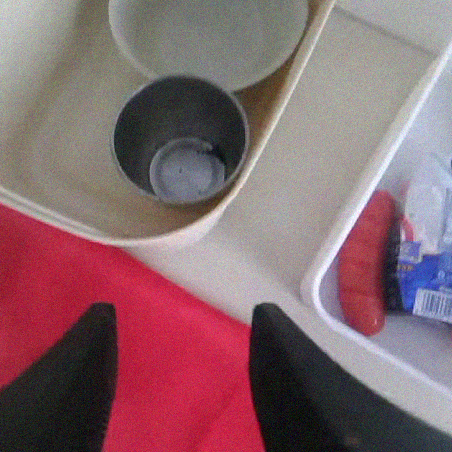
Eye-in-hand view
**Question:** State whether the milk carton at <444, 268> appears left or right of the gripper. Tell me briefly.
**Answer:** My answer: right.

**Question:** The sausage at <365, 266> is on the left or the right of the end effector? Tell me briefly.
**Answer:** Right, no doubt.

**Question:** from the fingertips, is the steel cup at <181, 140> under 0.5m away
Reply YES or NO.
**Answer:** YES.

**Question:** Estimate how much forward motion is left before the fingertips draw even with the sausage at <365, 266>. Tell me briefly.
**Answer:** 0.152m more.

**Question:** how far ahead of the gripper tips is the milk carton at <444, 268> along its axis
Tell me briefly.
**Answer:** 0.130m.

